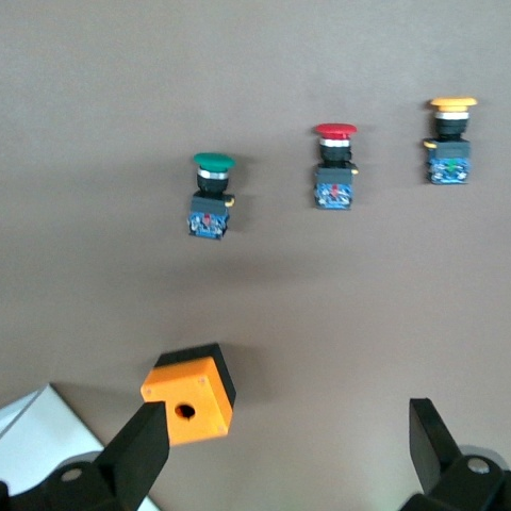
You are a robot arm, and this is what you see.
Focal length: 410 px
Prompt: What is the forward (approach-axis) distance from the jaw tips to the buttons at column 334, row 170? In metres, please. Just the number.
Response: 0.231

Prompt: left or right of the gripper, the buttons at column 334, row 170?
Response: right

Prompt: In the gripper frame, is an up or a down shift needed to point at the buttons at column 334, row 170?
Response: up

